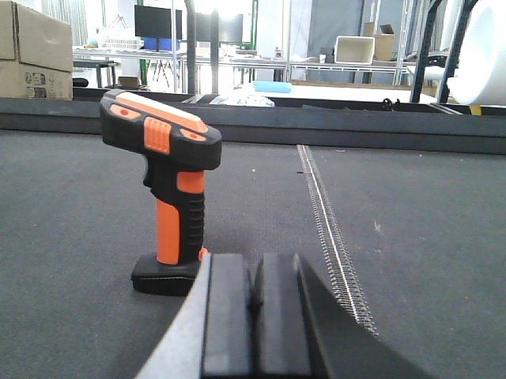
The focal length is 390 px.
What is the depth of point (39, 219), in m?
0.515
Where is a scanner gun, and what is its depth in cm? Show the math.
Pixel: (179, 197)
Opposite edges: (160, 103), (160, 293)
Size in the image = 293 - 103 = 190 px
Real size ≈ 17.7 cm
Distance from the camera = focal length * real size / size in the image = 390 * 17.7 / 190 = 36.3 cm
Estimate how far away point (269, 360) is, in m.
0.078
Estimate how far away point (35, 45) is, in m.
1.002
